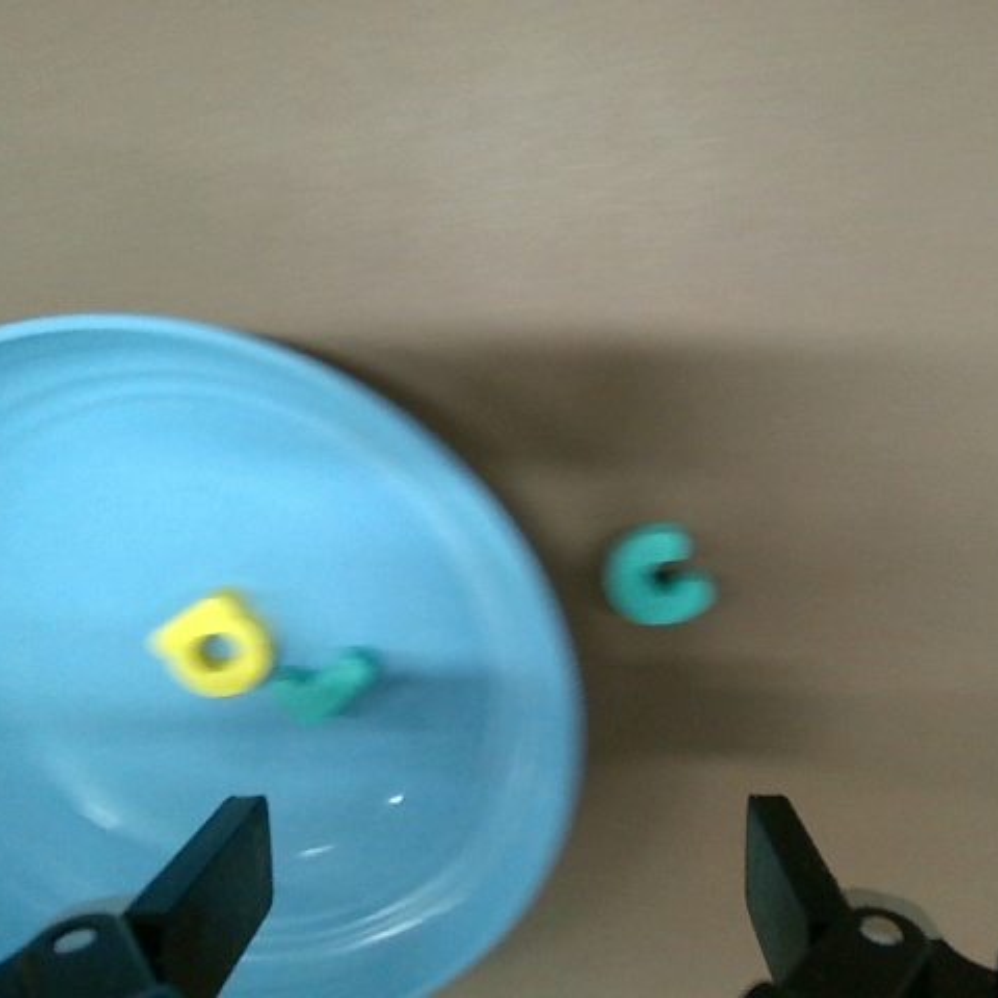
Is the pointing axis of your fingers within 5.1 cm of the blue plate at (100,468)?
No.
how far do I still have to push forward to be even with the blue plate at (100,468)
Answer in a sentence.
I'd say 3.7 cm.
